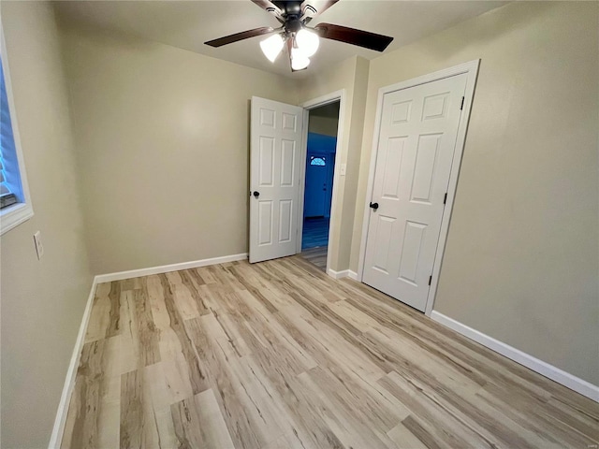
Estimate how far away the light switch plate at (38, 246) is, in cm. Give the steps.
Opposite edges: (36, 231), (41, 258)
Actual size ≈ 12.1 cm
Size in the image = √((41 − 36)² + (258 − 231)²) = 27 px
Focal length ≈ 240 px
Distance = focal length × actual size / size in the image = 240 × 12.1 / 27 = 107.6 cm
